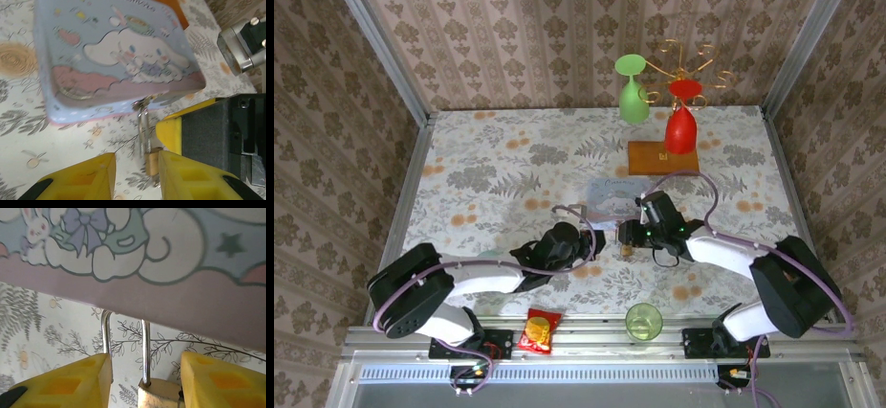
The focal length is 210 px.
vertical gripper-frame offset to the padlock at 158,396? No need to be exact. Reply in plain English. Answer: 3 centimetres down relative to the gripper axis.
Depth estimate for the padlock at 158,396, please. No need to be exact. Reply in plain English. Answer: Maybe 11 centimetres.
